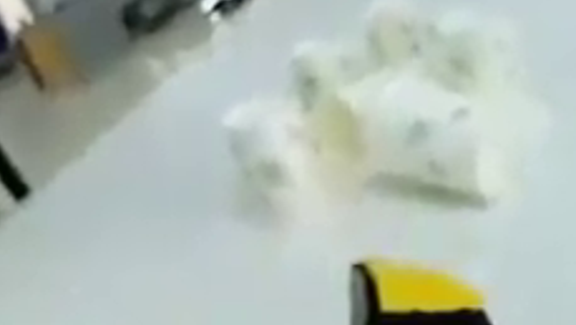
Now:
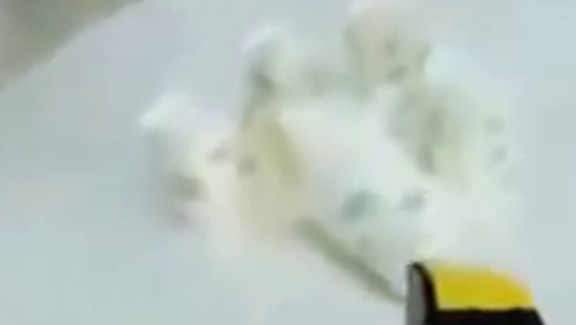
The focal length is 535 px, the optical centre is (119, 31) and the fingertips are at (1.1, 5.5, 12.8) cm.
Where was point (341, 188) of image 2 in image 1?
[399, 128]
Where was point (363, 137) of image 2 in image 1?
[407, 87]
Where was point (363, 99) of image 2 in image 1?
[397, 69]
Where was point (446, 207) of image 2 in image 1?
[486, 113]
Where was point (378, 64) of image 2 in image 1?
[399, 45]
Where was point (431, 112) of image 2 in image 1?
[453, 55]
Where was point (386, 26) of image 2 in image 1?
[400, 15]
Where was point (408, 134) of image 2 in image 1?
[442, 76]
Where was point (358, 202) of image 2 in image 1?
[418, 129]
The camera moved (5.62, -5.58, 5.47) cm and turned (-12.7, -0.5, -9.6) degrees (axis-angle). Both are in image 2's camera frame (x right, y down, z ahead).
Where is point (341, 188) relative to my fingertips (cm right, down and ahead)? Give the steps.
In image 1: (399, 128)
Lens distortion: large, but it mostly cancels out here
Corrected for the turn = (399, 128) rotated by (12.7, 0.5, 9.6) degrees = (388, 54)
Parallax in y = 54 - 188 = -134 px
Pixels from centre = 54 - 31 = 23 px
Depth = (focal length * move down - pixels from centre * move ahead) / parallax = (535 * (-5.58) - 23 * 5.47) / (-134) = (-2985.3 - 125.81) / (-134) = -3111.11 / (-134) = 23.2 cm
Right of the camera: about 10.7 cm
Down from the camera: about 7.5 cm
Offset = (right, down, depth) - fingertips = (10.7, 7.5, 23.2) - (1.1, 5.5, 12.8) = (9.6, 2.0, 10.4) cm
Between the fingers? no
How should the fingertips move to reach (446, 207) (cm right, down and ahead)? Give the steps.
In image 1: (486, 113)
Lens distortion: large, but it mostly cancels out here
Corrected for the turn = (486, 113) rotated by (12.7, 0.5, 9.6) degrees = (476, 54)
Parallax in y = 54 - 207 = -153 px
Pixels from centre = 54 - 31 = 23 px
Depth = (focal length * move down - pixels from centre * move ahead) / parallax = (535 * (-5.58) - 23 * 5.47) / (-153) = (-2985.3 - 125.81) / (-153) = -3111.11 / (-153) = 20.3 cm
Right of the camera: about 15.0 cm
Down from the camera: about 8.2 cm
Offset = (right, down, depth) - fingertips = (15.0, 8.2, 20.3) - (1.1, 5.5, 12.8) = (13.9, 2.7, 7.5) cm
Between the fingers? no
